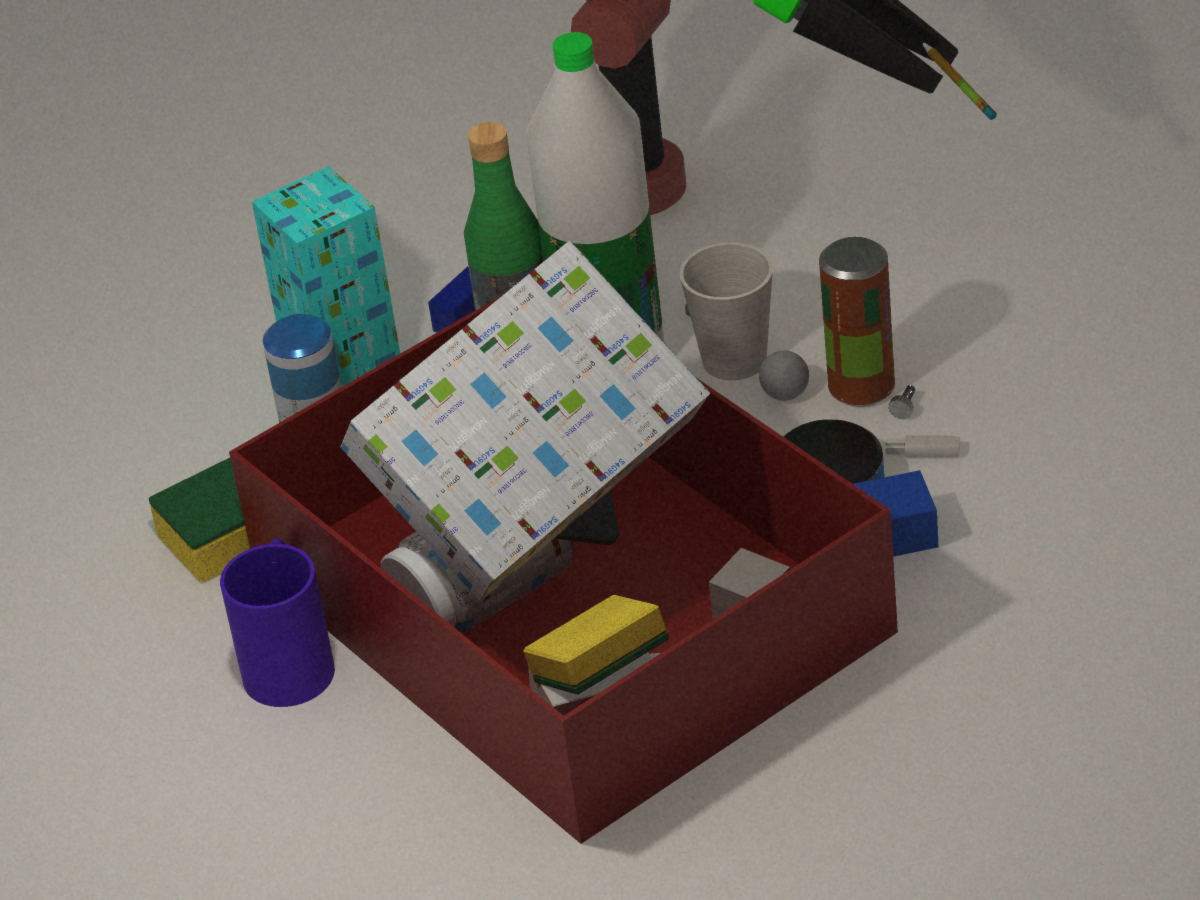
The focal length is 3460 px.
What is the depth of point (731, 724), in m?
2.454
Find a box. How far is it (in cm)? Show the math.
Position in the image: (523, 420)
Opposite edges: (406, 519), (640, 317)
Span in the image = sqrt((640 - 406)**2 + (519 - 317)**2) = 309 px
Real span ~ 22.3 cm
Distance = focal length * real span / span in the image = 3460 * 22.3 / 309 = 249.7 cm
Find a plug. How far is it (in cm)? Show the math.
Position in the image: (924, 446)
Opposite edges: (886, 447), (959, 447)
Span in the image = 959 - 886 = 73 px
Real span ~ 5.6 cm
Distance = focal length * real span / span in the image = 3460 * 5.6 / 73 = 265.4 cm
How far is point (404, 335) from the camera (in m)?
2.862
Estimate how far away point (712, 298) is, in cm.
271.0
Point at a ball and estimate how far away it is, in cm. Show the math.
Position in the image: (784, 375)
Opposite edges: (784, 350), (784, 400)
Span in the image = 400 - 350 = 50 px
Real span ~ 3.9 cm
Distance = focal length * real span / span in the image = 3460 * 3.9 / 50 = 269.9 cm
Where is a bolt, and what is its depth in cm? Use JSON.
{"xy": [902, 404], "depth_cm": 270.6}
